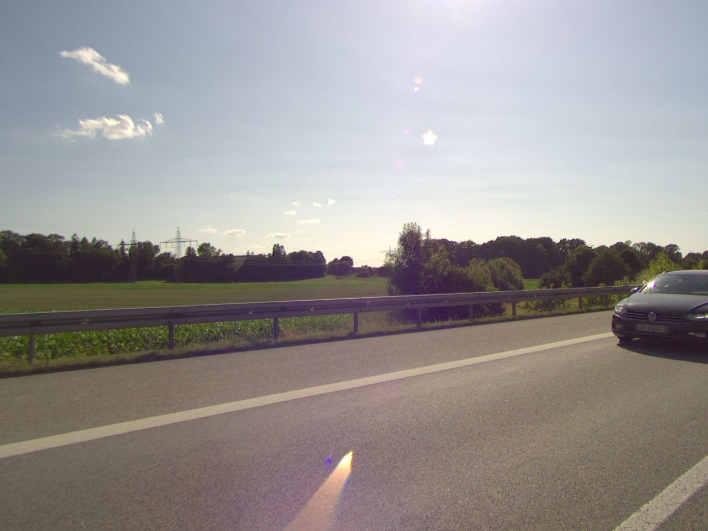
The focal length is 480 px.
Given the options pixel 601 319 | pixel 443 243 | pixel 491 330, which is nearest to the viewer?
pixel 491 330

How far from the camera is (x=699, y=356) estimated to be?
7653 mm

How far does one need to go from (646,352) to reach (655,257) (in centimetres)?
2551

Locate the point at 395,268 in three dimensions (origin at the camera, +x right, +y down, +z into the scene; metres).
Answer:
(3.87, 0.24, 43.24)

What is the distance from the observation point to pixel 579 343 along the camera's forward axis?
8995 mm

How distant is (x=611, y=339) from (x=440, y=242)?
3757 cm

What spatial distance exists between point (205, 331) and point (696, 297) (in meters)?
20.6

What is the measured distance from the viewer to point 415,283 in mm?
40400

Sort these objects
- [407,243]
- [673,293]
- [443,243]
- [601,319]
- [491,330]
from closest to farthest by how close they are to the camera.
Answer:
[673,293] → [491,330] → [601,319] → [407,243] → [443,243]

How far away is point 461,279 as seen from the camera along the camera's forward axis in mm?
42191

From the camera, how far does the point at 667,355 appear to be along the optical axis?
7.86m

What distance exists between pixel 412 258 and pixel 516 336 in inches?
1269

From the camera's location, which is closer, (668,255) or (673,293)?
(673,293)

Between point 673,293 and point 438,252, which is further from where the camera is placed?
point 438,252

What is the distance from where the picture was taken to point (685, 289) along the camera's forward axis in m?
10.3

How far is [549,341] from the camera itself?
911 cm

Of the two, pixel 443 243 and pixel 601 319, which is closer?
pixel 601 319

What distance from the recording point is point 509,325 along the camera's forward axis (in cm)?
1143

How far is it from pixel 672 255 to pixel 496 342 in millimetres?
28115

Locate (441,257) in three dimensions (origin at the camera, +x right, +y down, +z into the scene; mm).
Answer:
(8066, -760, 43162)

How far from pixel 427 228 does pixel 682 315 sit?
112ft

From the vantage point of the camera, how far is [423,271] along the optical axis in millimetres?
41743

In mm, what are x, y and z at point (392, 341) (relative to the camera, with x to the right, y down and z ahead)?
(767, 1390, 9150)
